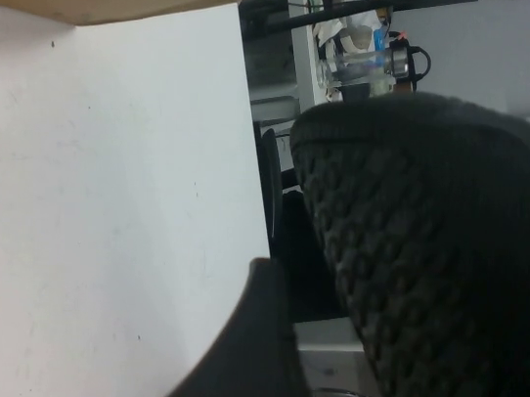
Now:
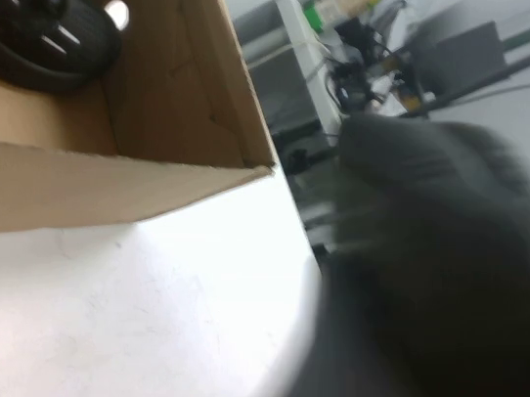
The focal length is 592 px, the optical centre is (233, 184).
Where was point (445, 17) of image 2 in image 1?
out of view
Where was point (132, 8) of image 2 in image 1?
out of view
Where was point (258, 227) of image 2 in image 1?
[204, 76]
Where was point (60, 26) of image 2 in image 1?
out of view
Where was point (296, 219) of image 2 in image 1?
[243, 81]
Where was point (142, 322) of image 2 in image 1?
[67, 133]
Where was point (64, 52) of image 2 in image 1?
out of view
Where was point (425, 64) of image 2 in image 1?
out of view
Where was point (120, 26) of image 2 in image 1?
out of view
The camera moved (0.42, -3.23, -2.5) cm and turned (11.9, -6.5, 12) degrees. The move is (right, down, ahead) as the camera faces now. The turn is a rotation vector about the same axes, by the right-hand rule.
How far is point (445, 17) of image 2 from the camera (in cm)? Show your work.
In image 1: out of view, so can't triangulate
Depth ≈ 221.7 cm
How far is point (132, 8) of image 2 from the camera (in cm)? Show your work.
In image 1: out of view, so can't triangulate
Depth ≈ 48.0 cm
